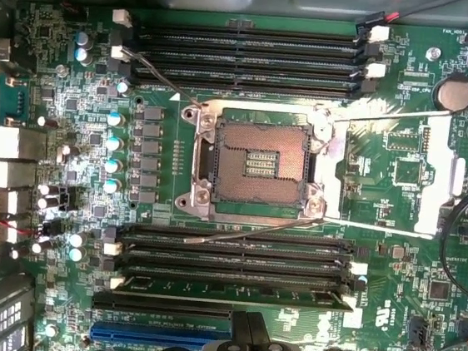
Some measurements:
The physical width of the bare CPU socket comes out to 5.9 centimeters.
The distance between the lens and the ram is 19.6 centimeters.
